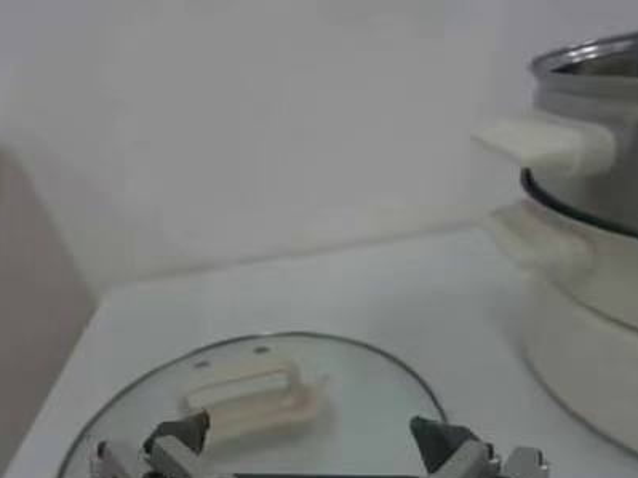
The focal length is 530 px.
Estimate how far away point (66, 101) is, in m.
0.58
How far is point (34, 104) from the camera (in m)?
0.58
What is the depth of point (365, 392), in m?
0.41
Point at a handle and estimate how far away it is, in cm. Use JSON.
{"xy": [566, 147], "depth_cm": 25.9}
